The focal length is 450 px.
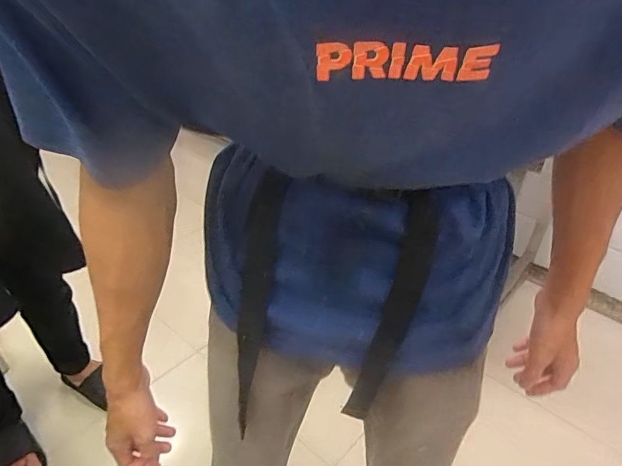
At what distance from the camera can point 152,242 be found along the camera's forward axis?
0.467 m

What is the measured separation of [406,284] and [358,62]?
0.880ft

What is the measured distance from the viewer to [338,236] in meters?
0.453

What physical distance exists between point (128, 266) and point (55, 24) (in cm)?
26.1

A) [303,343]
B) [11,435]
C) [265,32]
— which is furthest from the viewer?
[11,435]

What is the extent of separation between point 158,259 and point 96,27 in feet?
0.897

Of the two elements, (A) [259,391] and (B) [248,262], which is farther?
(A) [259,391]

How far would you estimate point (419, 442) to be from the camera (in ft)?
1.931

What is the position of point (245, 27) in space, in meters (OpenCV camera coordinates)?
(-0.034, -0.109, 0.242)

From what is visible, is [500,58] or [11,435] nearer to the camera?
[500,58]

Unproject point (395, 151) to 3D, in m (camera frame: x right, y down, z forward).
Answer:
(0.060, -0.058, 0.323)

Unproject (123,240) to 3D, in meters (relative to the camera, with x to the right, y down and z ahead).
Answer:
(-0.184, 0.008, 0.449)

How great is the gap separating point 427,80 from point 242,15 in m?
0.108

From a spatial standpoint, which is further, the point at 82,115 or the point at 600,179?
the point at 600,179

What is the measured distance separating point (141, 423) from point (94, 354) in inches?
41.53

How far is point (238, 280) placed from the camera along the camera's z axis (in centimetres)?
50.9

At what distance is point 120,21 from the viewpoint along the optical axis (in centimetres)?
25.9

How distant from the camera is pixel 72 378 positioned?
56.78 inches

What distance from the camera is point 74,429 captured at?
4.666 ft

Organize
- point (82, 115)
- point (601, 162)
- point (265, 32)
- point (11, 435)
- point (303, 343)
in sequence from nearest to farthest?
point (265, 32) < point (82, 115) < point (601, 162) < point (303, 343) < point (11, 435)

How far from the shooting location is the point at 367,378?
1.770ft

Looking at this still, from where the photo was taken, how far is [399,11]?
22.3 cm

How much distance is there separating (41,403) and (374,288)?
4.411 ft
